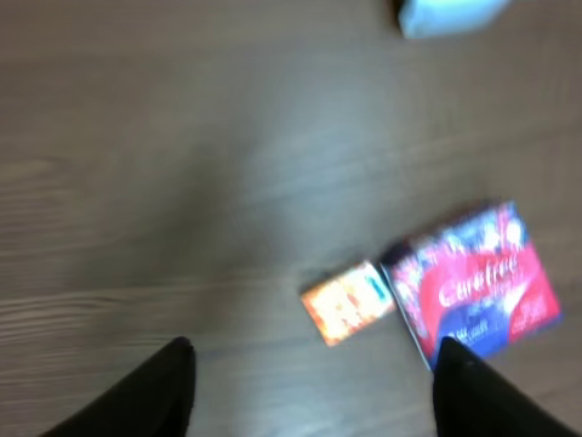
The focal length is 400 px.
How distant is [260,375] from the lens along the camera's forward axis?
38.8 centimetres

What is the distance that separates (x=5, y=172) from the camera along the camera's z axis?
35.5 cm

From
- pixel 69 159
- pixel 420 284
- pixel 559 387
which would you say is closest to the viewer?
pixel 420 284

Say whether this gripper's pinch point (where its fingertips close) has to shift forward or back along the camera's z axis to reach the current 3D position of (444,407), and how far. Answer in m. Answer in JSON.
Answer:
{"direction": "back", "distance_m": 0.023}

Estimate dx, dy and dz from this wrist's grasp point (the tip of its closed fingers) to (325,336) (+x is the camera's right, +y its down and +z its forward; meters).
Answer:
(0.029, 0.075, 0.268)

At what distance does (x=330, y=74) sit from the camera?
0.370 m

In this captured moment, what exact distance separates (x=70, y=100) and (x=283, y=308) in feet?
0.886

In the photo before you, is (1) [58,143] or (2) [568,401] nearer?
(1) [58,143]

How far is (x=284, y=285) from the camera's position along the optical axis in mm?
383

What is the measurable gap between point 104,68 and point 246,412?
0.348 metres

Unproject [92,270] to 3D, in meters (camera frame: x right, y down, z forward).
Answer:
(-0.181, 0.047, 0.367)

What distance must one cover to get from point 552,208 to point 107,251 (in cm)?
44.5

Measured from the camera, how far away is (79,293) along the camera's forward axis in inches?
14.48

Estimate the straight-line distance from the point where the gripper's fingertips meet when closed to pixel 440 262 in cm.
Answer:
27.2

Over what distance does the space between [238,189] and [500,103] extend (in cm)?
27.4

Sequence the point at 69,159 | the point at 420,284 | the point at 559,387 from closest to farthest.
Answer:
1. the point at 420,284
2. the point at 69,159
3. the point at 559,387

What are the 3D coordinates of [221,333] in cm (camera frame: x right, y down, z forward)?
(-6.7, 11.0, 38.1)

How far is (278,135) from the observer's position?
37.1 cm

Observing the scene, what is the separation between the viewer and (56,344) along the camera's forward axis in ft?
1.213

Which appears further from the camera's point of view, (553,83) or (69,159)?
(553,83)

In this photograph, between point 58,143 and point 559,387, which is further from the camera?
point 559,387

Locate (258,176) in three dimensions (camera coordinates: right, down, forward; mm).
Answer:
(-30, -39, 373)

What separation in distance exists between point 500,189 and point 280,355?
277 mm

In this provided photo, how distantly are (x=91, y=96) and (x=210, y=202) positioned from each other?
0.456 ft

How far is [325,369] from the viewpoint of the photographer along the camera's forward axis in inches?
15.45

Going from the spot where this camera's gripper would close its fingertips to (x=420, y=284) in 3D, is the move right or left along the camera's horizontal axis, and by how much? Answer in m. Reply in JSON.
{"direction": "right", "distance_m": 0.109}

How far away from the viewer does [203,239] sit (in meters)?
0.373
